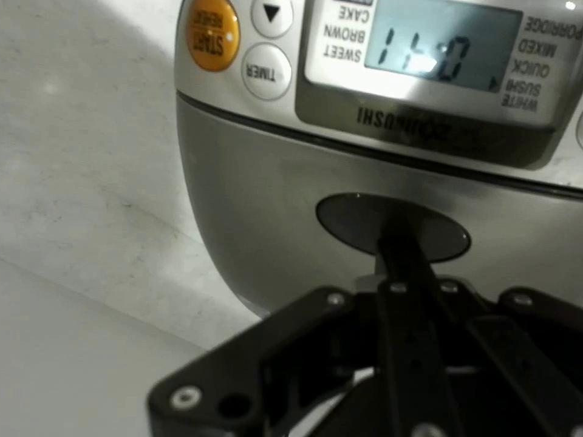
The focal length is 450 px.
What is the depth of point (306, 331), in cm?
10.6
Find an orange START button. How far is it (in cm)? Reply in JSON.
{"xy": [213, 34], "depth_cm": 15.5}
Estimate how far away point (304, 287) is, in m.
0.212
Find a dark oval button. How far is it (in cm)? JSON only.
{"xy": [348, 220], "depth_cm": 17.6}
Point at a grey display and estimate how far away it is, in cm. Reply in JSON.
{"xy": [441, 39], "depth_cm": 13.9}
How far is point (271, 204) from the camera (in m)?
0.185
